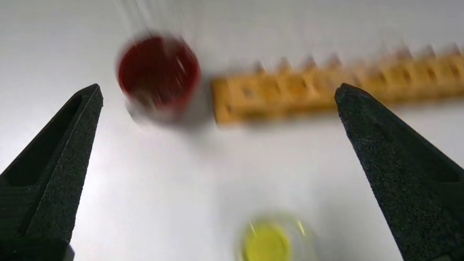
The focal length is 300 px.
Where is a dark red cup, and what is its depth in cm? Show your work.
Position in the image: (159, 66)
Opposite edges: (140, 109), (176, 37)
Apparent size = √((176 − 140)² + (109 − 37)²) = 80 px
Physical size ≈ 8.2 cm
Distance from the camera = focal length × physical size / apparent size = 300 × 8.2 / 80 = 30.8 cm
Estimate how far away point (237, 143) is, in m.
0.38
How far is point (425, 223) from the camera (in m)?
0.07
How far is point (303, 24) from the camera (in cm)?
42.7
